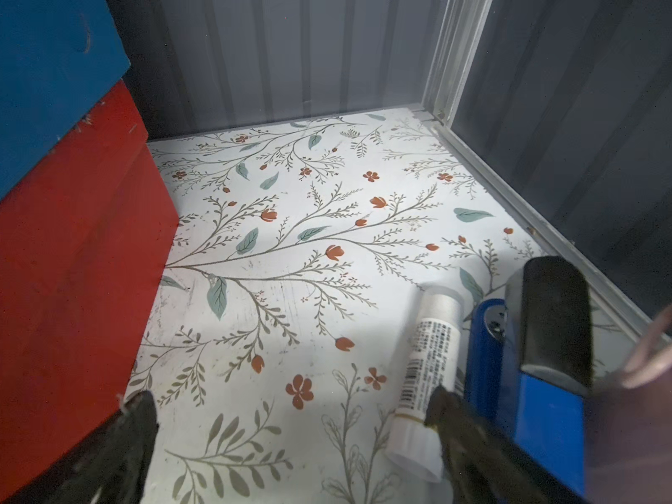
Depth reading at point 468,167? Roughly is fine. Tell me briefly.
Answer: About 13 inches.
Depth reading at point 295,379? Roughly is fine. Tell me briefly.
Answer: About 7 inches.
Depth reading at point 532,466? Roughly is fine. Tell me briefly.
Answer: About 3 inches.
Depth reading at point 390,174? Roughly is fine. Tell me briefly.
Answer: About 12 inches.
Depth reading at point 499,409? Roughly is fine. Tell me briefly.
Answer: About 6 inches.
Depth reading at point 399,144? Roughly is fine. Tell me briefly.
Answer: About 14 inches.
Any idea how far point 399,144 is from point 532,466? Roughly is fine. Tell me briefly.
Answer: Straight line: 13 inches.
